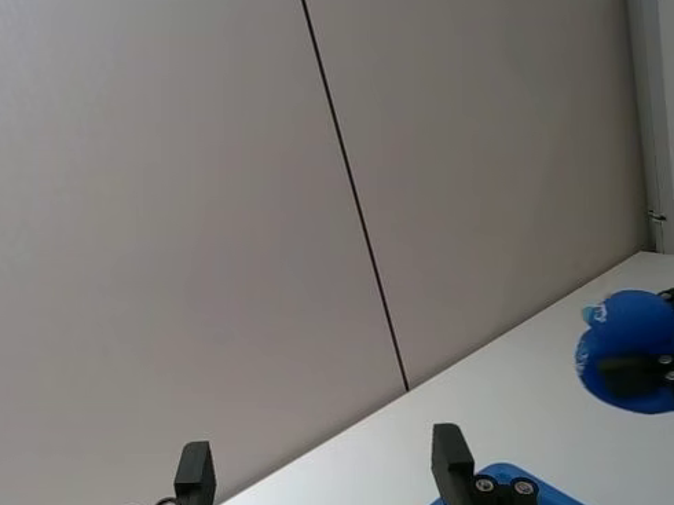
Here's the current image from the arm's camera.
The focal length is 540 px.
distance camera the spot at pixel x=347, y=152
539 millimetres

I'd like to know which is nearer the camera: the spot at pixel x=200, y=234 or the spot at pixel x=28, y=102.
The spot at pixel x=28, y=102

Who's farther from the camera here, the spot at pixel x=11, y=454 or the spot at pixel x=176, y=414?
The spot at pixel x=176, y=414

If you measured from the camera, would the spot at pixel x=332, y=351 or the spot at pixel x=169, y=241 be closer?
The spot at pixel x=169, y=241

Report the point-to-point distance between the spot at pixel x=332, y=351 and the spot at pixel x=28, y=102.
354 millimetres

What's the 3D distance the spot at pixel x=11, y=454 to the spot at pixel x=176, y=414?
136 millimetres

